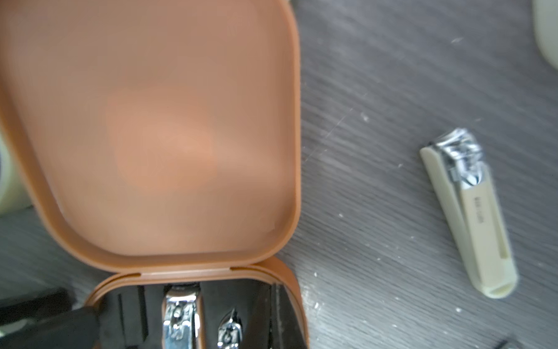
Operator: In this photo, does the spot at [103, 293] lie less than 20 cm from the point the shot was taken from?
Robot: Yes.
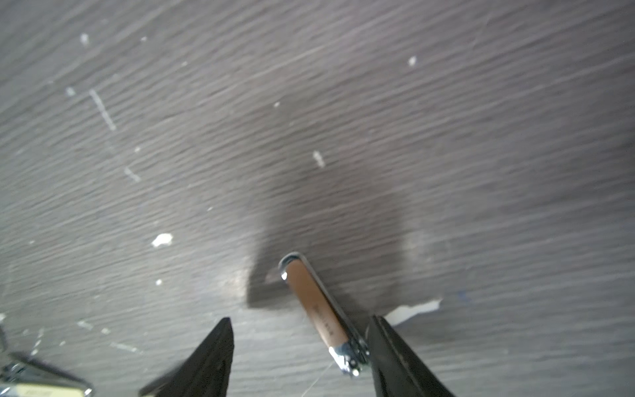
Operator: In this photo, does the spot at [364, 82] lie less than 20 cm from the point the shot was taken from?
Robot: Yes.
